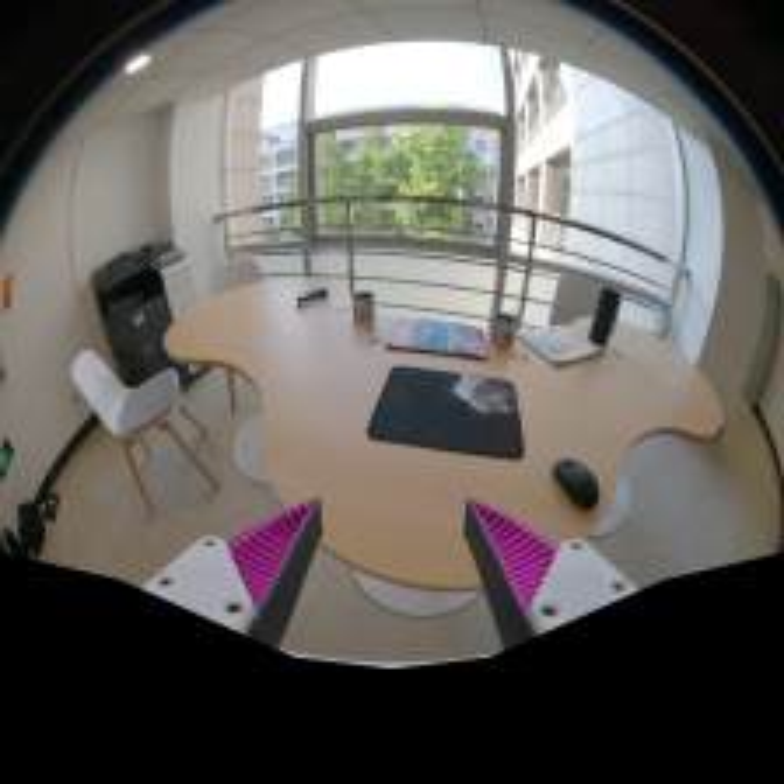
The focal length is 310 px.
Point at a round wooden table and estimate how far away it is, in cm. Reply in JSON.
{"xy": [316, 439], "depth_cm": 55.2}
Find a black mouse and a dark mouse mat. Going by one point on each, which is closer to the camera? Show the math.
Black mouse: at (575, 481), depth ≈ 43.0 cm
Dark mouse mat: at (446, 411), depth ≈ 61.6 cm
Compare the depths: 43.0 < 61.6
Answer: black mouse
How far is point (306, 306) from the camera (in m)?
1.096
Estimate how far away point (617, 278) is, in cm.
178.7
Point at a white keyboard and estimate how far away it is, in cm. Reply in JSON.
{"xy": [558, 344], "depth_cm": 85.1}
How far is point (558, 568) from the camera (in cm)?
7.9
